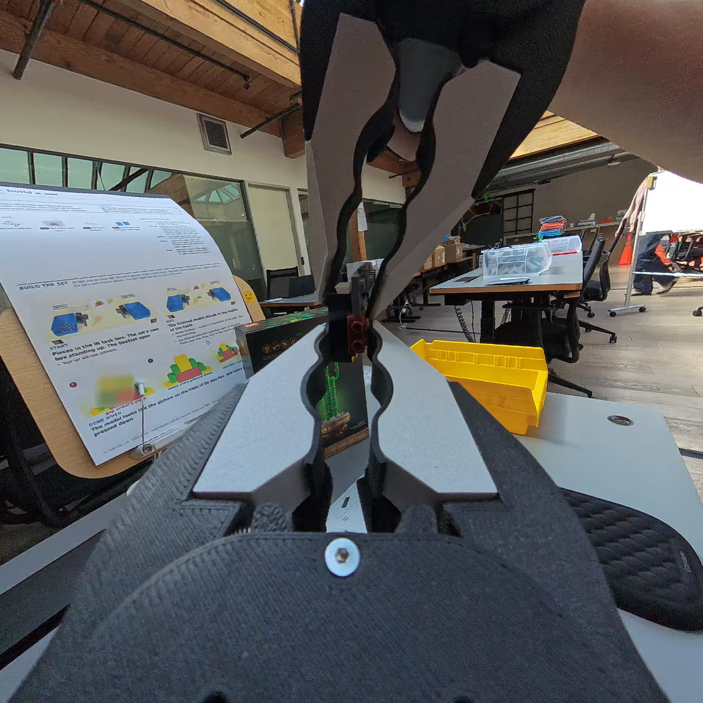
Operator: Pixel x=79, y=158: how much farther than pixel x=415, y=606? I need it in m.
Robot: 3.08m
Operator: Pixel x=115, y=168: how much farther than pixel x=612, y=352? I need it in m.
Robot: 0.83m
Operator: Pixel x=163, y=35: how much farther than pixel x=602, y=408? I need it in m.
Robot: 2.40m
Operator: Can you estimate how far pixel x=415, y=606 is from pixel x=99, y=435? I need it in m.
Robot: 0.46m
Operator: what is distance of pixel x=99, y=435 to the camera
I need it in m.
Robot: 0.36m
